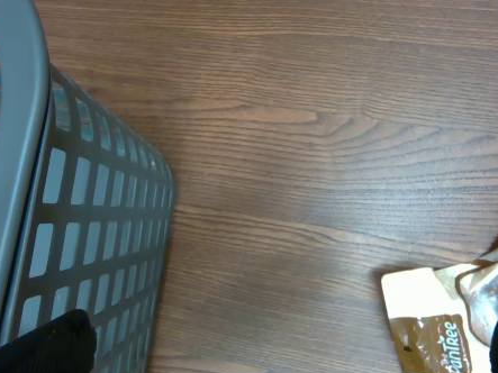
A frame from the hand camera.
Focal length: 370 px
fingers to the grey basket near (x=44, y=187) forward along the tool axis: 8.2 centimetres
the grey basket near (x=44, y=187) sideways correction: Left: 10.5 centimetres
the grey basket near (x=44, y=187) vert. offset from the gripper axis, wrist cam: Up: 0.6 centimetres
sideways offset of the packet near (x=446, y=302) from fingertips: Right: 17.2 centimetres
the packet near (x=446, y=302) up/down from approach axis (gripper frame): Down: 17.6 centimetres
